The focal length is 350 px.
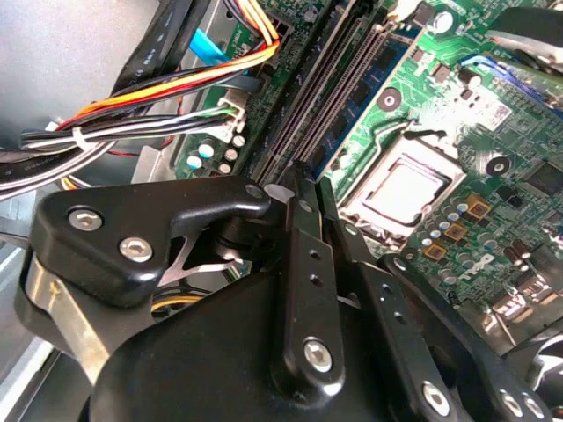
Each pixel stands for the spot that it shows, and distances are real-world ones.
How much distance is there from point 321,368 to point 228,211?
0.056 metres

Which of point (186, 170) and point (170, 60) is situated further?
point (186, 170)

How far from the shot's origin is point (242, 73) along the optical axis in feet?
0.427

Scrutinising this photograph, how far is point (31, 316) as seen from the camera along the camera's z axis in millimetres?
80

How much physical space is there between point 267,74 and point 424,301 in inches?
4.44

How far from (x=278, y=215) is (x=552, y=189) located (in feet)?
0.557

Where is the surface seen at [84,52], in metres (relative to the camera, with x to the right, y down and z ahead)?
(-0.101, -0.081, 0.178)

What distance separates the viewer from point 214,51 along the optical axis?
125 mm

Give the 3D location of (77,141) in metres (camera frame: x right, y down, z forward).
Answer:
(-0.073, -0.024, 0.125)

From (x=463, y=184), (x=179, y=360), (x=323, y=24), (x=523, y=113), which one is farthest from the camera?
(x=463, y=184)

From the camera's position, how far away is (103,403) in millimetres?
51

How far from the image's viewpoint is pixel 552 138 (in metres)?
0.179

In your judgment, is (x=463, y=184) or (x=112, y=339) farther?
(x=463, y=184)

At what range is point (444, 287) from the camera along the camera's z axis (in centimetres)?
24.1

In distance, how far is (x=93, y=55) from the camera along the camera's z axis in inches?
7.05

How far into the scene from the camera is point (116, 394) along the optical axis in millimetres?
52

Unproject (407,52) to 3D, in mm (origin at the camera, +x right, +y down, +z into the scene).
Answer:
(51, -62, 138)

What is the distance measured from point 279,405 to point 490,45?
17.2 centimetres

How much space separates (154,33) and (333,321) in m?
0.100

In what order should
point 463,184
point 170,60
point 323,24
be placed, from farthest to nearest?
1. point 463,184
2. point 323,24
3. point 170,60

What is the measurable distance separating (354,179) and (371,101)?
0.176ft

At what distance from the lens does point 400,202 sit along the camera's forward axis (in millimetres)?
198

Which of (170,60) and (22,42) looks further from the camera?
(22,42)
